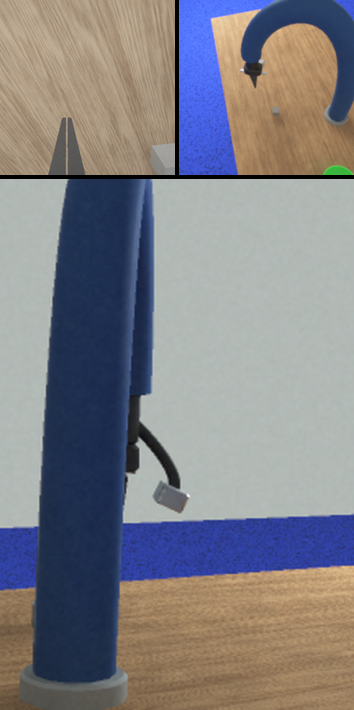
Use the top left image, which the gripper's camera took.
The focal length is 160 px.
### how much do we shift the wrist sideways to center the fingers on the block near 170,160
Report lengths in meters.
0.093 m right

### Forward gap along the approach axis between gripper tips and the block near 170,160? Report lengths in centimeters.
2.7 cm

